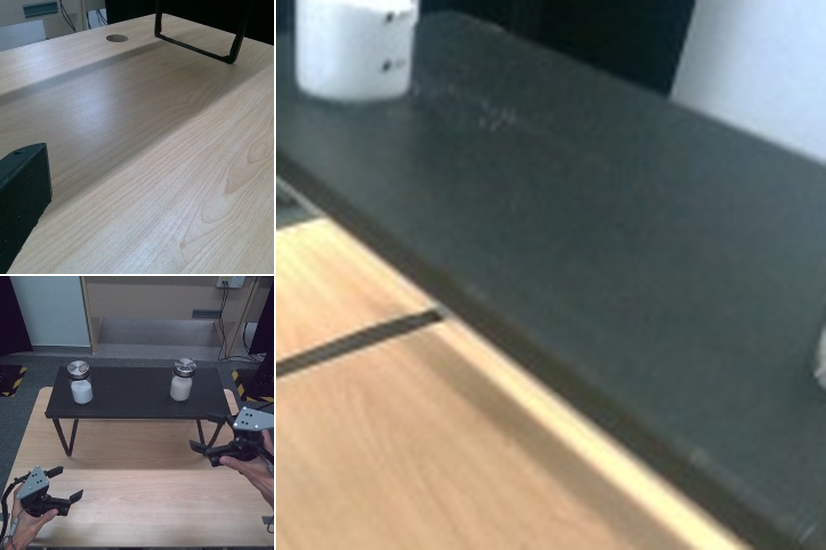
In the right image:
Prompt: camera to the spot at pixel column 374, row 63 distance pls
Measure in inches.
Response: 16.4

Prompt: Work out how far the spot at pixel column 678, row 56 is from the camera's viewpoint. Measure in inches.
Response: 81.2

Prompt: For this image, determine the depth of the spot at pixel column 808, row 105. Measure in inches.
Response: 71.8

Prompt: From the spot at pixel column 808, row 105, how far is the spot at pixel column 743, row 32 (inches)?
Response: 8.7

